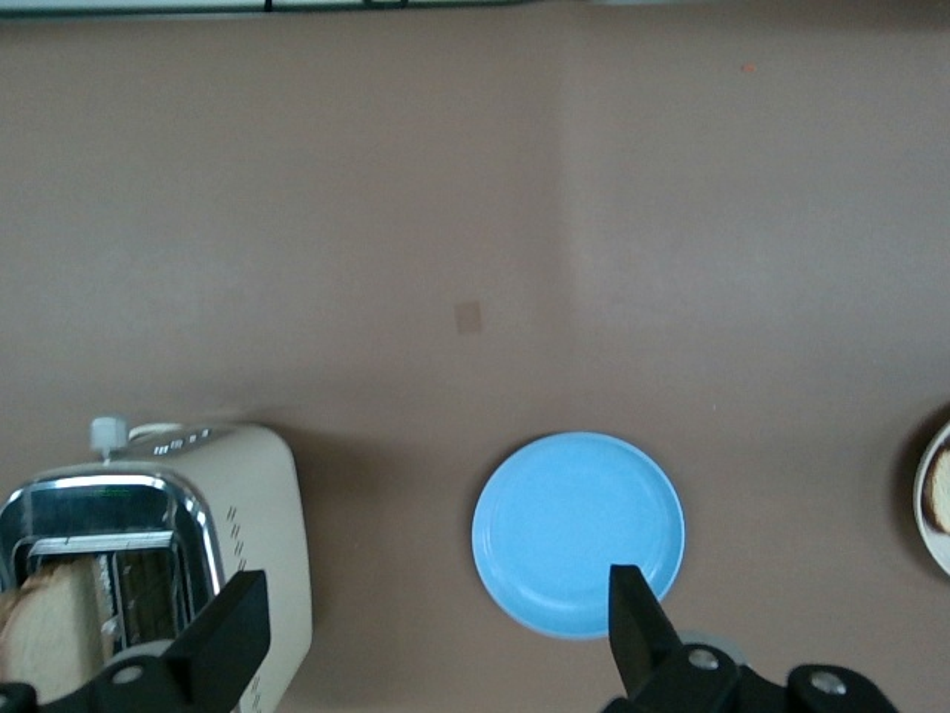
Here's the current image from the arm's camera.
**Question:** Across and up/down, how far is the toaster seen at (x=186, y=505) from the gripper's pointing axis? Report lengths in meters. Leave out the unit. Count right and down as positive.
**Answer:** -0.185, 0.051

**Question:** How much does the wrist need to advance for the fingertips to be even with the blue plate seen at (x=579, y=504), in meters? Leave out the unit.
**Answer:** 0.377

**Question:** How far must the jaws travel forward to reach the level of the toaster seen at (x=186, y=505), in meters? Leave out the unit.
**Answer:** 0.210

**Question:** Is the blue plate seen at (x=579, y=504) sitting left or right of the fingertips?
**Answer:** right

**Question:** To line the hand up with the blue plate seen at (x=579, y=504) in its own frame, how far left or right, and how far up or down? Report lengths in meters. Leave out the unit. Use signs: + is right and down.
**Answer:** 0.105, 0.106

